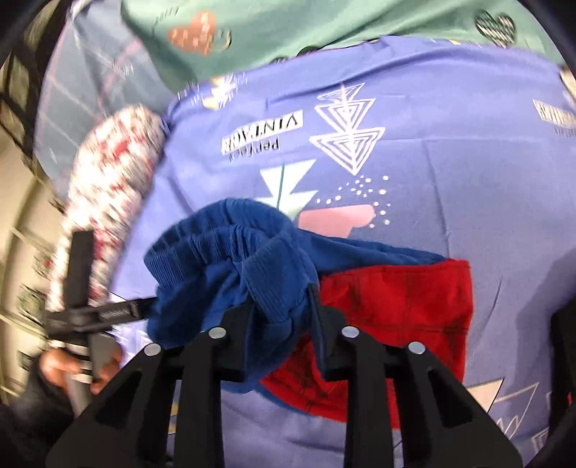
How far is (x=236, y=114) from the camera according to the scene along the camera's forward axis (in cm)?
40.6

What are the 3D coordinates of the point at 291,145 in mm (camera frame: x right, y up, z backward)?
(10, 137, -316)

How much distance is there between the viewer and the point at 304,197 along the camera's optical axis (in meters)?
0.280

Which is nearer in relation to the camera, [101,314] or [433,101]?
[101,314]

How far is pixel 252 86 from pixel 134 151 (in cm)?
34.7

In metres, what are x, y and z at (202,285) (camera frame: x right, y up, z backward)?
(-0.065, -0.039, -0.164)

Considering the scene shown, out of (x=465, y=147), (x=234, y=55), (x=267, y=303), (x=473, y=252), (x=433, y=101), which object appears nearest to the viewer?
(x=267, y=303)

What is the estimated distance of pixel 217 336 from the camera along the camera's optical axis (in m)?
0.074

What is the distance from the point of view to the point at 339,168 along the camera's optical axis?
272mm

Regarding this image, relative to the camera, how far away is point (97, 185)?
429mm

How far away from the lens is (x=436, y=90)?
226 millimetres

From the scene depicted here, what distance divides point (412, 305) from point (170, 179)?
51.1 centimetres

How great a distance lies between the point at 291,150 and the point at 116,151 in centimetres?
49.3

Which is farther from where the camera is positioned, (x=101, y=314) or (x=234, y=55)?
(x=234, y=55)

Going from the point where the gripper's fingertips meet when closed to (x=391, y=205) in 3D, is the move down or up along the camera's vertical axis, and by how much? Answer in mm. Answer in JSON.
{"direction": "up", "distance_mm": 70}

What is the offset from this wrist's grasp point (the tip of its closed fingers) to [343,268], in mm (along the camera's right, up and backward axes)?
(50, 9, -56)

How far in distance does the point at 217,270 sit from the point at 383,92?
34.1cm

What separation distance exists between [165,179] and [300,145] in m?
0.345

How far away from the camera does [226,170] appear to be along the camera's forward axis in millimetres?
367

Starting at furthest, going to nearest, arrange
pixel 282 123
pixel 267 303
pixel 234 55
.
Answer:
pixel 234 55, pixel 282 123, pixel 267 303

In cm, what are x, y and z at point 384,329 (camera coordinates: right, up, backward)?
(8.1, -7.6, -15.6)

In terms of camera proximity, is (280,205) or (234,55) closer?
(280,205)

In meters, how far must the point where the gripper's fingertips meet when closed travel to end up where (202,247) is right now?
0.076

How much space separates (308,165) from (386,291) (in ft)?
0.655

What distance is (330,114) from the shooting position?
297 mm

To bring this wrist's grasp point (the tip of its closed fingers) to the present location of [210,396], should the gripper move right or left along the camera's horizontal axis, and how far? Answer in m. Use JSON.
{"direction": "left", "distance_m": 0.022}

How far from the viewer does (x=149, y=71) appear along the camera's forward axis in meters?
0.380
